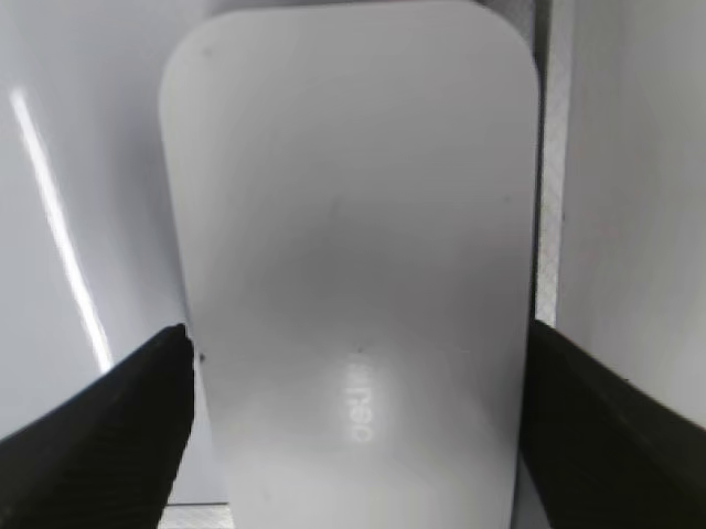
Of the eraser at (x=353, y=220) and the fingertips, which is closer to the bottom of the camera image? The fingertips are nearer the bottom of the camera image than the eraser at (x=353, y=220).
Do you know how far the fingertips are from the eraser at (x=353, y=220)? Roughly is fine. The gap is 0.04 m.
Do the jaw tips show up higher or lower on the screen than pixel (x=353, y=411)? The jaw tips are higher in the image.
